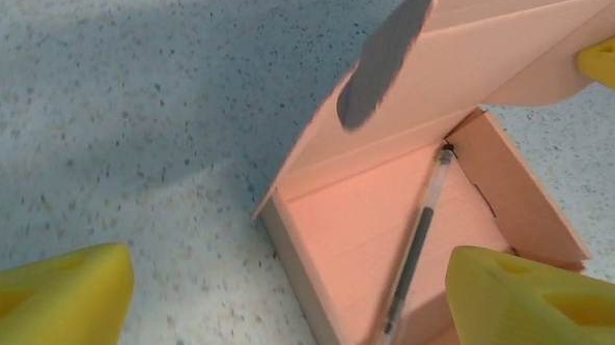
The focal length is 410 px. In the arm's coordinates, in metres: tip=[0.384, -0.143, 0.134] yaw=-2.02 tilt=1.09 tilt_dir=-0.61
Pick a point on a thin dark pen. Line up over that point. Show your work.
Thin dark pen: pixel (418, 249)
Going straight down, the gripper lands at: (210, 326)
Offset right in the image ≈ 0.114 m
Offset up in the image ≈ 0.045 m
Image right, in the arm's axes = (cos(yaw), sin(yaw)) = (cos(-2.02), sin(-2.02)) = (-0.434, -0.901)
Image up, in the arm's axes = (-sin(yaw), cos(yaw)) = (0.901, -0.434)
Move = offset right × image right + offset up × image up = 0.114 × (-0.434, -0.901) + 0.045 × (0.901, -0.434) = (-0.009, -0.122) m
Target = tip + move = (0.384, -0.143) + (-0.009, -0.122) = (0.375, -0.265) m
Distance to move = √((-0.009)² + (-0.122)²) = 0.122 m
Already lined up (within 0.02 m)? 0.122 ≥ 0.02, so no
